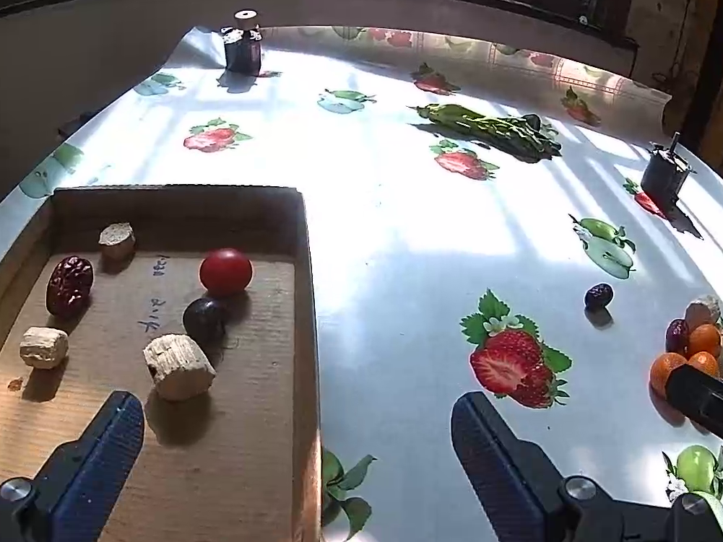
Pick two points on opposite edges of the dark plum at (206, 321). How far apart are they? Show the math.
Actual span ≈ 2.8 cm
Endpoints: (190, 304), (224, 339)
Span in the image = √((224 - 190)² + (339 - 304)²) = 49 px
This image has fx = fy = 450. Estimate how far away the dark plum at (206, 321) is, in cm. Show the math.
Depth = focal length · actual span / span in the image = 450 · 2.8 / 49 = 25.7 cm
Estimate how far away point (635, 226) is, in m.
0.365
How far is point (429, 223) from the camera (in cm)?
34.5
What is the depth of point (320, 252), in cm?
31.7
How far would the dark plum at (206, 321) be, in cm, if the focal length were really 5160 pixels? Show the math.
Depth = focal length · actual span / span in the image = 5160 · 2.8 / 49 = 294.9 cm
